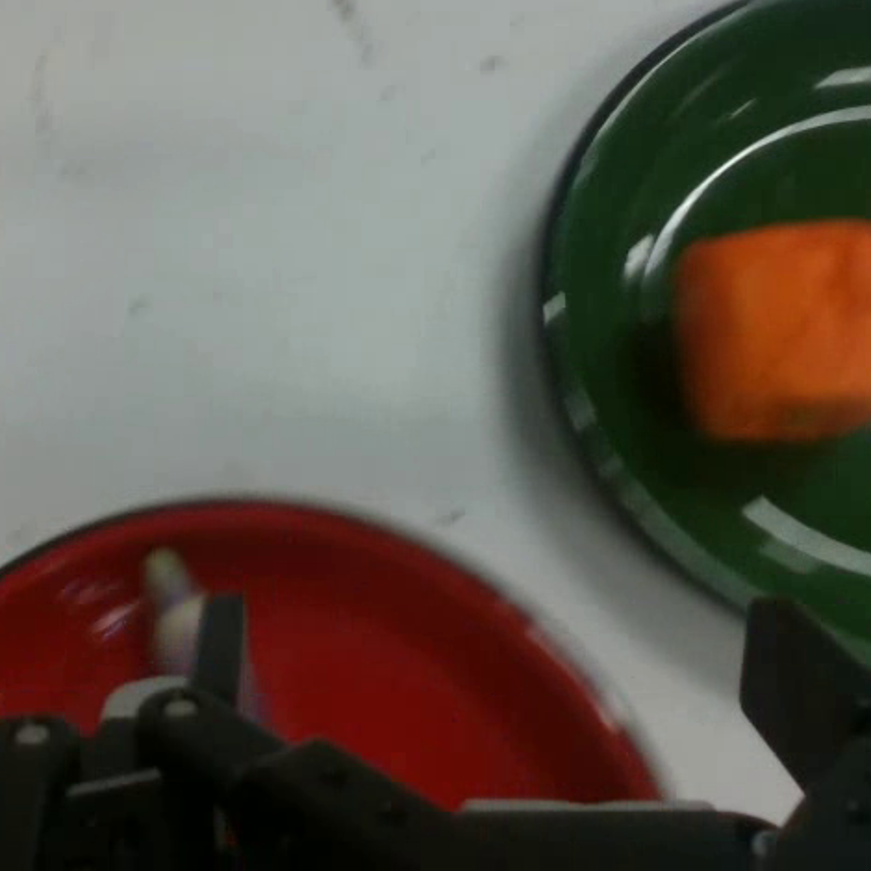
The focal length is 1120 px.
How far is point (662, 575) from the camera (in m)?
0.33
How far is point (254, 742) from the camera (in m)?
0.12
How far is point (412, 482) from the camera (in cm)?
34.7
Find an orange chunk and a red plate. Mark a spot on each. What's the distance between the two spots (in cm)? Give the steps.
Orange chunk: at (786, 306), depth ~ 28.4 cm
Red plate: at (390, 656), depth ~ 32.5 cm
Offset in the image plane ~ 13.7 cm
Depth offset = 32.5 - 28.4 = 4.1 cm
Distance = sqrt(offset in the image plane**2 + depth offset**2) = sqrt(13.7**2 + 4.1**2) = 14.3 cm
